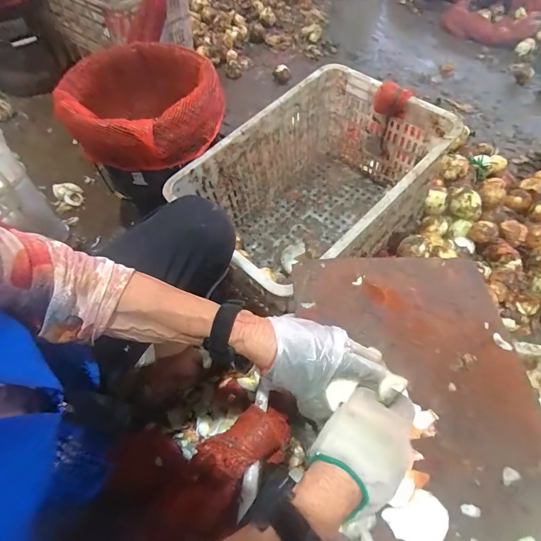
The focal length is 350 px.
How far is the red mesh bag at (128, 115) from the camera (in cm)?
73.8
